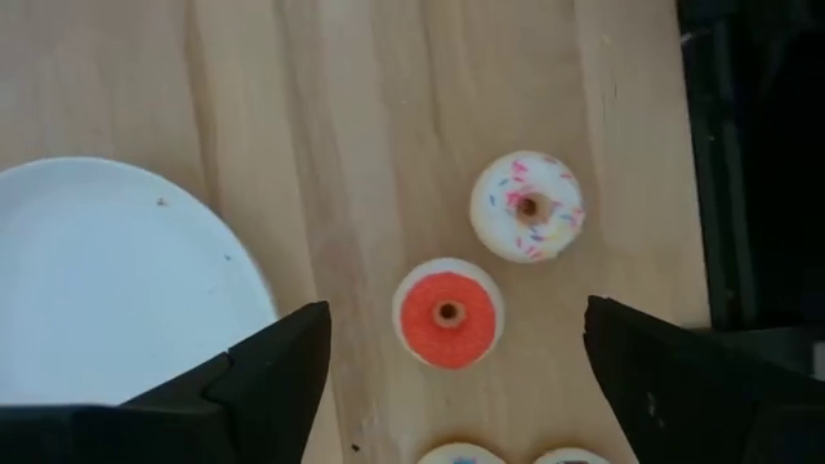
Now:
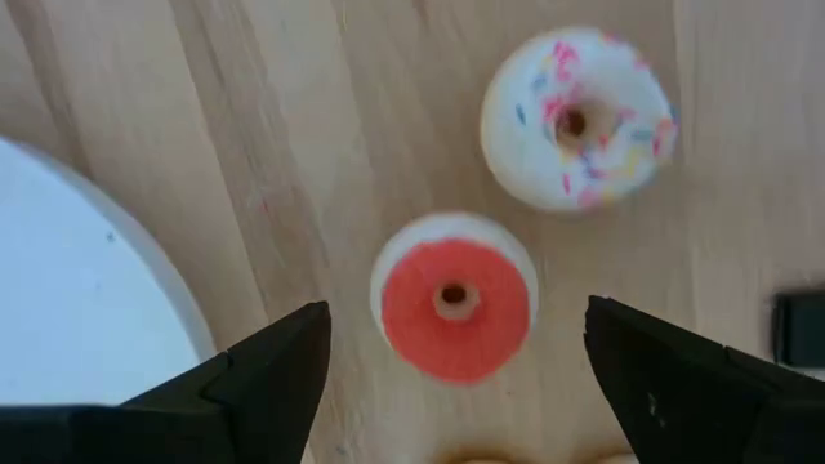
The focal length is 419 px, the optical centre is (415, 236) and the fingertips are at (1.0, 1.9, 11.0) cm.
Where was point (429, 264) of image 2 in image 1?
[433, 288]
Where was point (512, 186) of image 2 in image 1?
[487, 243]
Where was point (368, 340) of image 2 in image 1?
[386, 341]
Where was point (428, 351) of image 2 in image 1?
[429, 347]
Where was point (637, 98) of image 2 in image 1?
[563, 195]
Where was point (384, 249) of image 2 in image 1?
[404, 280]
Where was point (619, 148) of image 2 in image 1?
[553, 224]
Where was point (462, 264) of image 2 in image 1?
[454, 289]
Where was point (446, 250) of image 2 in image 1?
[444, 279]
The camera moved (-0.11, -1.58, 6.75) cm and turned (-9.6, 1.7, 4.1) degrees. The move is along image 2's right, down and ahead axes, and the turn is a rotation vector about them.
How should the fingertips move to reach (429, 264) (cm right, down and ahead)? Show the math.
Match in image 1: (433, 288)
Lens distortion: small
Corrected for the turn = (433, 288) rotated by (9.6, -1.7, -4.1) degrees = (422, 217)
Shift in y = 217 - 264 = -47 px
Pixels from centre = 217 - 236 = -19 px
Depth = (focal length × move down - pixels from centre × move ahead) / shift = (419 × (-1.58) - (-19) × 6.75) / (-47) = (-662.02 - (-128.25)) / (-47) = -533.77 / (-47) = 11.4 cm
Right of the camera = (x - centre x) × depth / focal length = (429 - 415) × 11.4 / 419 = 0.4 cm
Down from the camera = (y - centre y) × depth / focal length = (264 - 236) × 11.4 / 419 = 0.8 cm
Offset = (right, down, depth) - fingertips = (0.4, 0.8, 11.4) - (1.0, 1.9, 11.0) = (-0.6, -1.1, 0.4) cm
Between the fingers? maybe
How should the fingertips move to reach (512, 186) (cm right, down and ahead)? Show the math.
Match in image 1: (487, 243)
Lens distortion: small
Corrected for the turn = (487, 243) rotated by (9.6, -1.7, -4.1) degrees = (473, 168)
Shift in x = 473 - 512 = -39 px
Pixels from centre = 473 - 415 = 58 px
Depth = (focal length × move right - pixels from centre × move ahead) / shift = (419 × (-0.11) - 58 × 6.75) / (-39) = (-46.09 - 391.5) / (-39) = -437.59 / (-39) = 11.2 cm
Right of the camera = (x - centre x) × depth / focal length = (512 - 415) × 11.2 / 419 = 2.6 cm
Down from the camera = (y - centre y) × depth / focal length = (186 - 236) × 11.2 / 419 = -1.3 cm
Offset = (right, down, depth) - fingertips = (2.6, -1.3, 11.2) - (1.0, 1.9, 11.0) = (1.6, -3.2, 0.2) cm
Between the fingers? no
